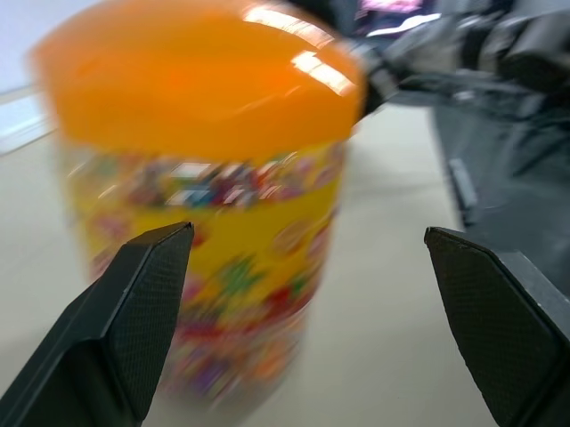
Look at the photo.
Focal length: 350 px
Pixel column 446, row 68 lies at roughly 38.0 cm from the camera.
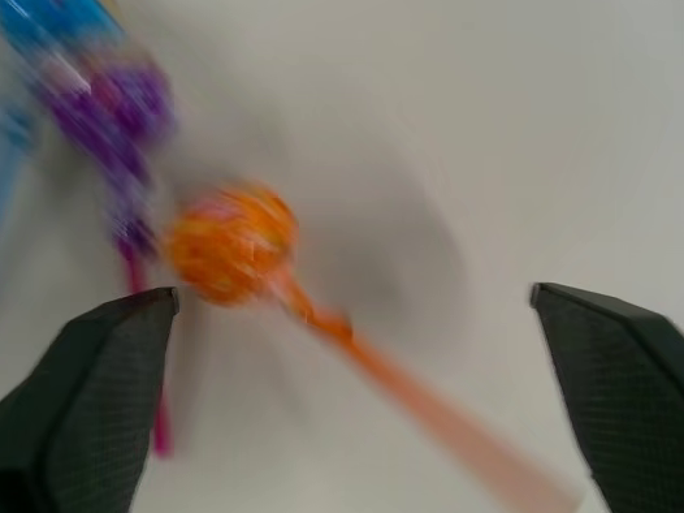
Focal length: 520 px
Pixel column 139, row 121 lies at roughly 10.4 cm from the camera.
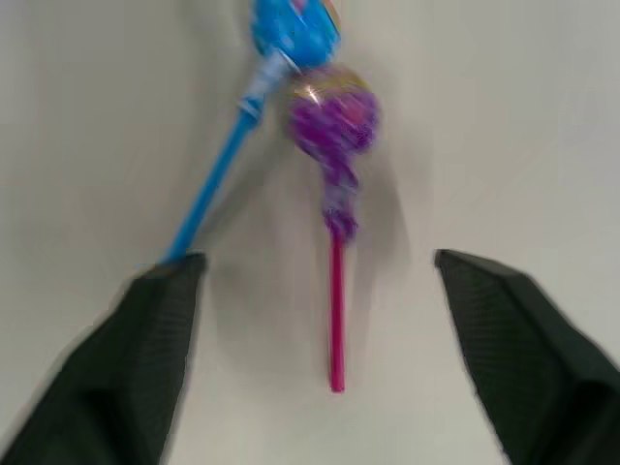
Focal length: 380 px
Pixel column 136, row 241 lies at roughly 9.6 cm from the camera.
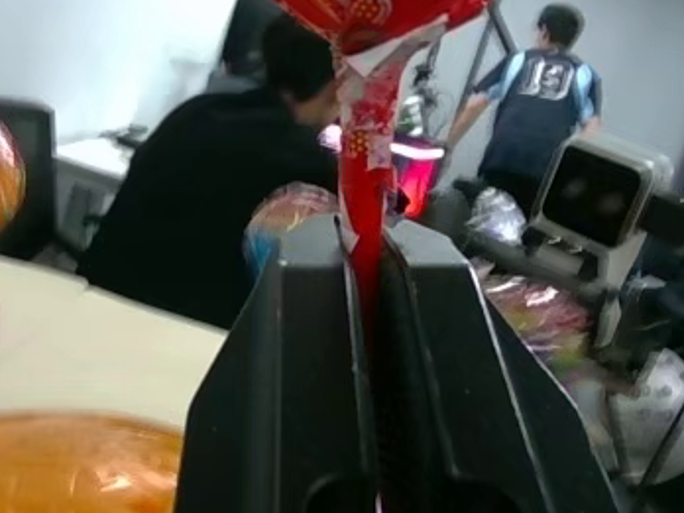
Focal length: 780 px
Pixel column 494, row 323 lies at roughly 7.4 cm from the camera.
